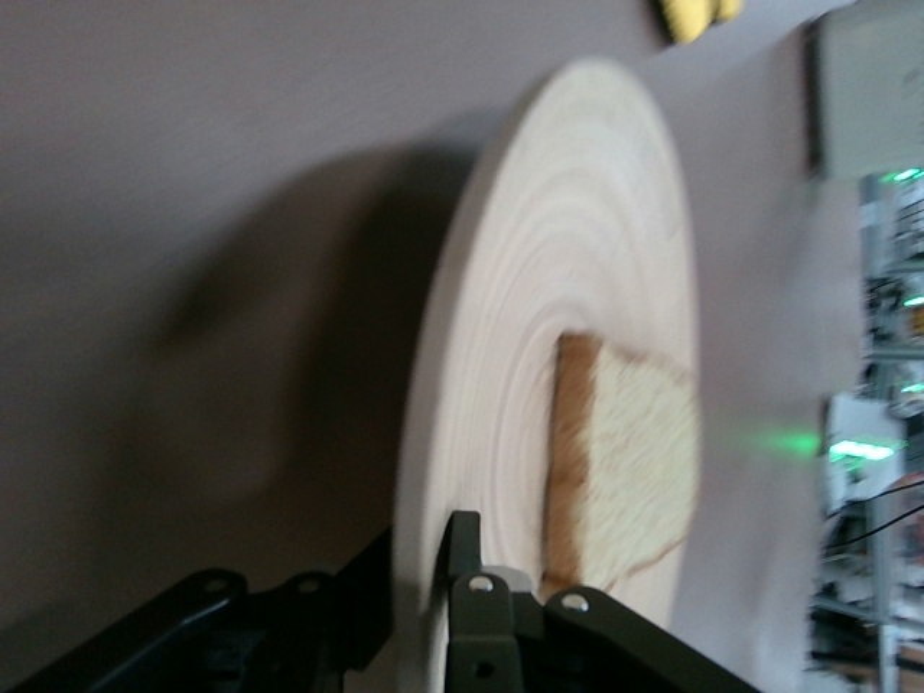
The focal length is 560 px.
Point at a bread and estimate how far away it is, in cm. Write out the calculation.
Position in the image: (624, 475)
Opposite edges: (616, 581), (632, 355)
Size in the image = √((632 - 616)² + (581 - 355)²) = 227 px
Real size ≈ 10.0 cm
Depth = focal length · real size / size in the image = 560 · 10.0 / 227 = 24.7 cm
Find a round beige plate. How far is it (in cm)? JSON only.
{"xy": [569, 234], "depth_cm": 21.7}
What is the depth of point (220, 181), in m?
0.158
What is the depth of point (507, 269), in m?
0.185
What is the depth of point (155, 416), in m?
0.146
